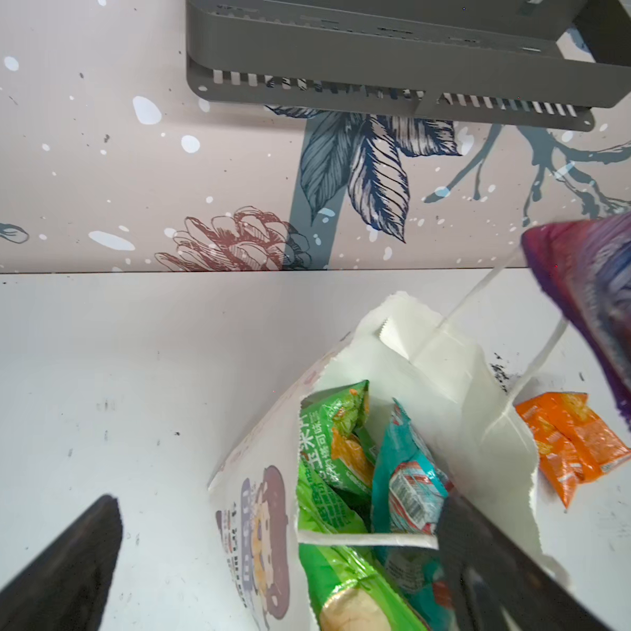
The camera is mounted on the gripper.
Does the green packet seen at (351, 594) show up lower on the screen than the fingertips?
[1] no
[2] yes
[2] yes
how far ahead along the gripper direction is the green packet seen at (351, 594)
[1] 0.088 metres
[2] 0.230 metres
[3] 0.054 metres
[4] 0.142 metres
[3] 0.054 metres
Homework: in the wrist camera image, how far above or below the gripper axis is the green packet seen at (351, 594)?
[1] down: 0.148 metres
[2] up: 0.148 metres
[1] down: 0.148 metres
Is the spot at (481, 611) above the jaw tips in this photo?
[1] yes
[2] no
[2] no
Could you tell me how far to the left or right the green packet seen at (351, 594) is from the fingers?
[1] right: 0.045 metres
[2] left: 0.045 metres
[1] right: 0.045 metres
